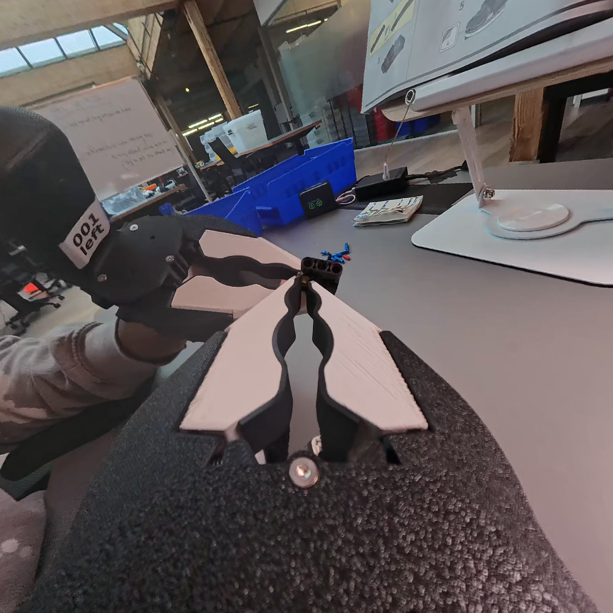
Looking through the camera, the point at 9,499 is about 21.1 cm away.
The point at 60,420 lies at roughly 28.1 cm from the camera.
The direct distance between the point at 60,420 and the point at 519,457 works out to 41.5 cm.
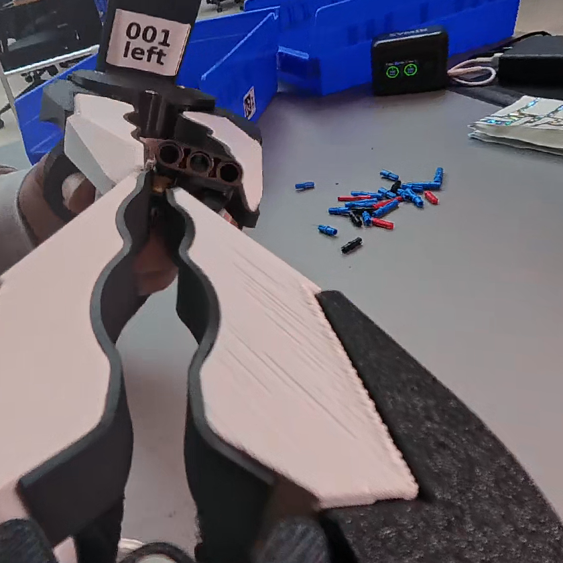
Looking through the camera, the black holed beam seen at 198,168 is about 14.5 cm away.
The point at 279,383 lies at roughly 8.1 cm from the camera.
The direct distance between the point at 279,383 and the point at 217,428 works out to 1.2 cm.
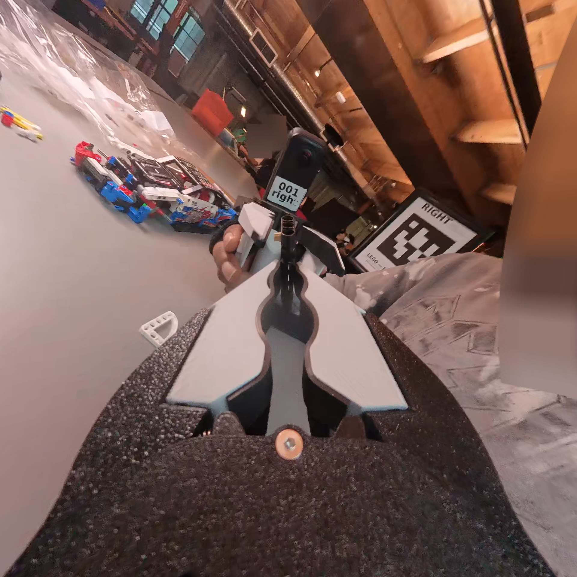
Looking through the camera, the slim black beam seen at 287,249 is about 13.2 cm away.
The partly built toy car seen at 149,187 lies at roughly 30.7 cm from the camera.
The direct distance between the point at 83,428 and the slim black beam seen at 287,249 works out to 14.4 cm.
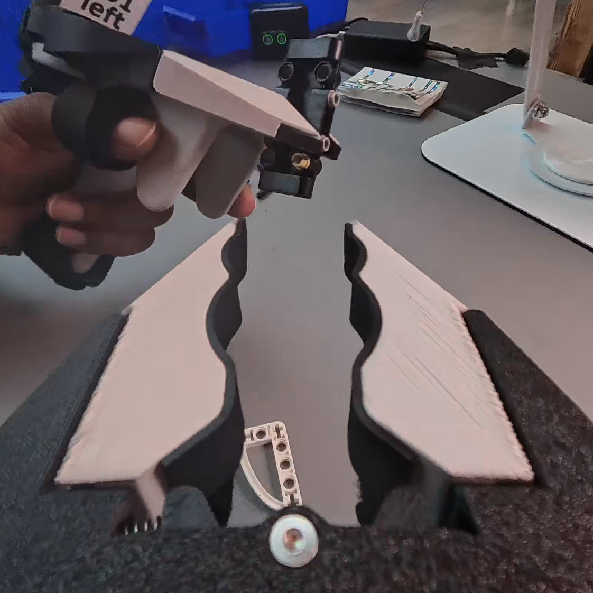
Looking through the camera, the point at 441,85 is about 44.9 cm away.
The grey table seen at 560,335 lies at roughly 23.7 cm from the camera.
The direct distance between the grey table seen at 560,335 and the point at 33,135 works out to 28.2 cm.
